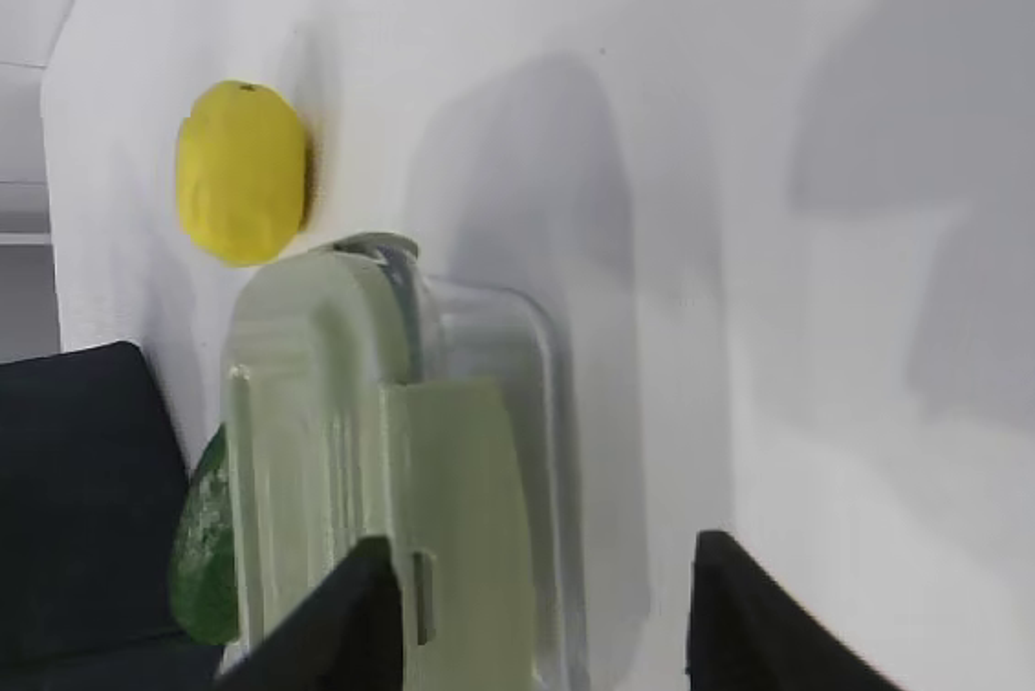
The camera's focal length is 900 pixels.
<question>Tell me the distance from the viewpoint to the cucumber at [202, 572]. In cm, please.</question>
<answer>37.0 cm</answer>
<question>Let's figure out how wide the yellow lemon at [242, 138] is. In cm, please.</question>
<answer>4.4 cm</answer>
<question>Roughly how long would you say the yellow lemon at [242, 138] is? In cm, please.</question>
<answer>6.3 cm</answer>
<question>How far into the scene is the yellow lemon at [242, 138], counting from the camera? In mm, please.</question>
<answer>308 mm</answer>
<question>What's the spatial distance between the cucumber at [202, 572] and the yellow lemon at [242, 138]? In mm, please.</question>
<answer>175 mm</answer>
